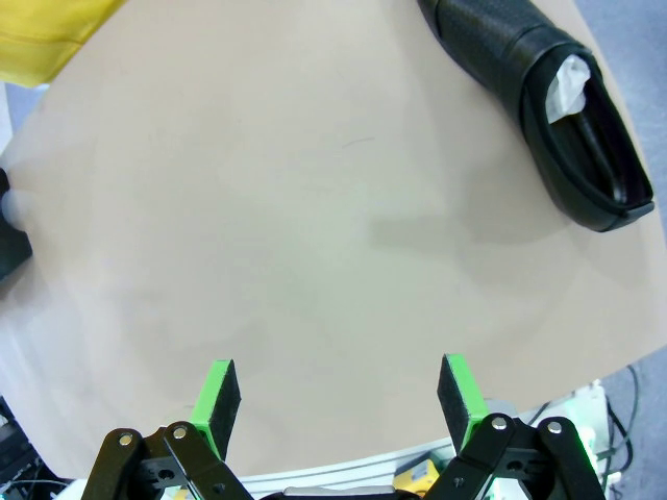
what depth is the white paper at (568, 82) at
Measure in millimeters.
191
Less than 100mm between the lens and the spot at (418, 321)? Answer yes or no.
no
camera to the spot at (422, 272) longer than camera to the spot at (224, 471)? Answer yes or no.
yes
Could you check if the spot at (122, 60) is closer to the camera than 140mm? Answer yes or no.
no
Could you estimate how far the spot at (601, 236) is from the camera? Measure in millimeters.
275
